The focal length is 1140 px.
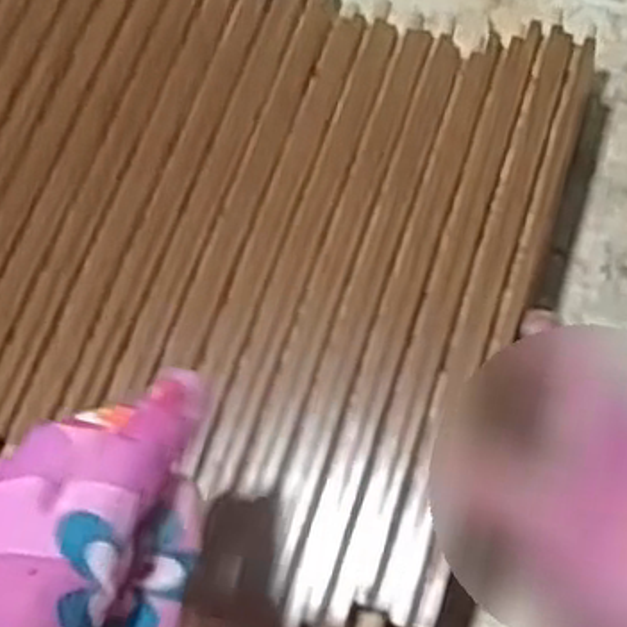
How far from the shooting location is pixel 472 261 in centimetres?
44.8

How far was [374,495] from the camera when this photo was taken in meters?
0.42

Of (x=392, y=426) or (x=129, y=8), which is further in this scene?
(x=129, y=8)

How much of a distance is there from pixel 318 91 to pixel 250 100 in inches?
1.17

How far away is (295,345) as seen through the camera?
1.467ft

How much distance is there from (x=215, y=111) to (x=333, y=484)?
0.18 metres

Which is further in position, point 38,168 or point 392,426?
point 38,168

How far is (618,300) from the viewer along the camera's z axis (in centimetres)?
48.4

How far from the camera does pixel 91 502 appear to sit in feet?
1.01

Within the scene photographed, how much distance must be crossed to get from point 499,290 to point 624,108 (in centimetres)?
13.9

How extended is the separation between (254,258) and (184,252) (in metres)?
0.03

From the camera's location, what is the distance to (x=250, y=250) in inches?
18.41

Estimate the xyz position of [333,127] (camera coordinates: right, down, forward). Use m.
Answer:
(0.009, -0.079, 0.485)

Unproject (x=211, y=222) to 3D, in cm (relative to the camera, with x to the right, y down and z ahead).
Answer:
(-4.1, -3.8, 47.8)

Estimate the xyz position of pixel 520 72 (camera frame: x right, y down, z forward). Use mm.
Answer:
(88, -103, 476)

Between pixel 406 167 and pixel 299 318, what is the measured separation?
0.08 metres

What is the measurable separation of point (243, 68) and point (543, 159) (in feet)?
0.46

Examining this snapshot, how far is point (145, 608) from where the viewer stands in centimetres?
32.1

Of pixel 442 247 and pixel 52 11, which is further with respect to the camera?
pixel 52 11

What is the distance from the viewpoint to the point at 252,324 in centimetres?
45.4

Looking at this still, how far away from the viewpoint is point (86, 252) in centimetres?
48.2
